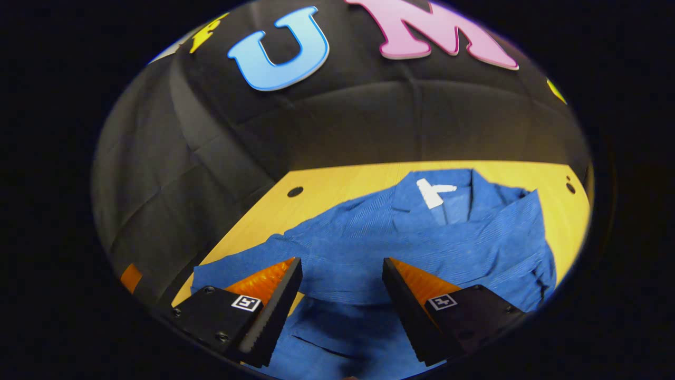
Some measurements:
Input: Identify whichever of the spot at (285, 209) and the spot at (420, 256) lies farther from the camera.
Output: the spot at (285, 209)
Input: Identify whichever of the spot at (243, 103) and the spot at (226, 221) lies farther from the camera.
Output: the spot at (226, 221)
Input: Identify whichever of the spot at (380, 317) and the spot at (430, 168) lies farther from the camera.
Output: the spot at (430, 168)
Input: Quick one: depth of the spot at (397, 218)?
Output: approx. 27.6 cm
